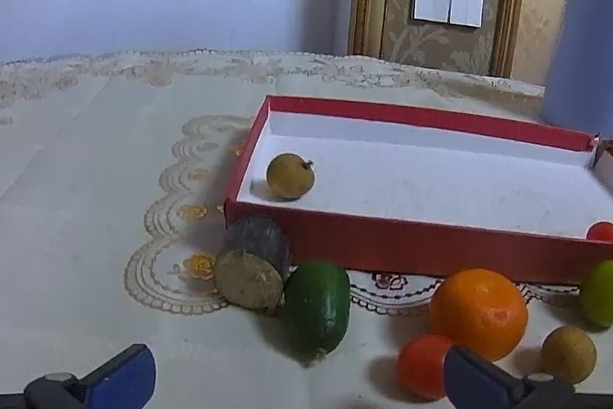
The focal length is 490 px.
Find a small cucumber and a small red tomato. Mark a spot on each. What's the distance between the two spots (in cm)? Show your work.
Small cucumber: at (314, 313), depth ≈ 18.7 cm
Small red tomato: at (419, 365), depth ≈ 17.0 cm
Difference across the image ≈ 4.2 cm
Depth difference = 18.7 - 17.0 = 1.7 cm
Straight-line distance = sqrt(difference across the image^2 + depth difference^2) = sqrt(4.2^2 + 1.7^2) = 4.5 cm
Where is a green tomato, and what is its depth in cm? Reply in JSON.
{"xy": [606, 292], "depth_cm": 20.5}
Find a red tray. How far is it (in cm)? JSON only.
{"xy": [430, 193], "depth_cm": 32.4}
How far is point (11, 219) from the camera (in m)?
0.265
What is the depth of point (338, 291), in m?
0.194
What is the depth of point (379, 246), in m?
0.235
